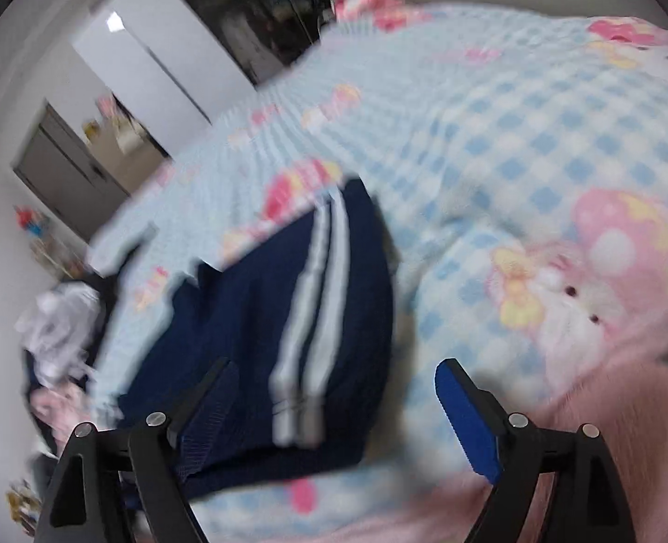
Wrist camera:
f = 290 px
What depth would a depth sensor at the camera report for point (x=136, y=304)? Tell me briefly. I'd estimate 45.7 cm.
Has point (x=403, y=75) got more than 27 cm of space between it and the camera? Yep.
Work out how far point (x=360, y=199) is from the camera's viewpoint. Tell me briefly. 23.3 cm, roughly.
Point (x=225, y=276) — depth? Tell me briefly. Roughly 28.7 cm.
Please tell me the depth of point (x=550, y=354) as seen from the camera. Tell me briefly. Its depth is about 11.1 cm.
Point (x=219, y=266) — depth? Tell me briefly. About 33.9 cm from the camera.
